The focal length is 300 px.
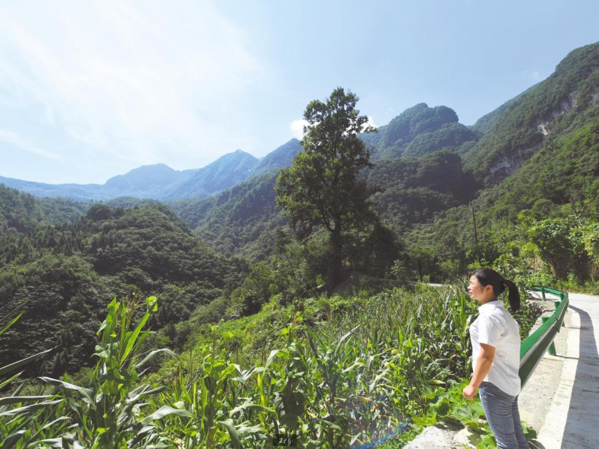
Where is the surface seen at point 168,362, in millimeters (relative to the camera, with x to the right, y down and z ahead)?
(-6864, 7186, 15174)

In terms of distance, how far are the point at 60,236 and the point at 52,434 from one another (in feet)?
294

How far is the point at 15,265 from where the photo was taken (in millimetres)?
52345

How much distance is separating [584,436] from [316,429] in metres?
1.90

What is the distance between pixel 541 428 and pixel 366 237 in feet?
46.3

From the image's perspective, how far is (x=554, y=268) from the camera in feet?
33.8

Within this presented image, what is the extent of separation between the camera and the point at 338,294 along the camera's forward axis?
12816 millimetres

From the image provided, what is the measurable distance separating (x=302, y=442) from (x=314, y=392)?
0.36 meters

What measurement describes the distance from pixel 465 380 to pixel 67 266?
68707mm

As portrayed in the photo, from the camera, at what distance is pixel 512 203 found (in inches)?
2253

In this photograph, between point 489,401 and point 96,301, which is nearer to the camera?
point 489,401

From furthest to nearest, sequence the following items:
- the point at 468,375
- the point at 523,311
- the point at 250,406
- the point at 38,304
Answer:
the point at 38,304 > the point at 523,311 > the point at 468,375 > the point at 250,406

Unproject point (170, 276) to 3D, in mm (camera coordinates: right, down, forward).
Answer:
(-31030, 12414, 69595)

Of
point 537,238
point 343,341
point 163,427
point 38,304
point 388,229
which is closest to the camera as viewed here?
point 163,427

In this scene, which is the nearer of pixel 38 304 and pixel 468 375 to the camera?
pixel 468 375

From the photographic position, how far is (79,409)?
4.70ft

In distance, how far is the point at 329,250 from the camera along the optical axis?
15573mm

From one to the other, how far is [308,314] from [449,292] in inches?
224

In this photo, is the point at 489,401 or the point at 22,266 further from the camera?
the point at 22,266

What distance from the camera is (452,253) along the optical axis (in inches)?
931

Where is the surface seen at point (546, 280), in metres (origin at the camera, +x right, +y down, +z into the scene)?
(7.79, 1.78, 9.77)

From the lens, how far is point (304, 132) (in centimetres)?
1672

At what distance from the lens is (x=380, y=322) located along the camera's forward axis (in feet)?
13.3
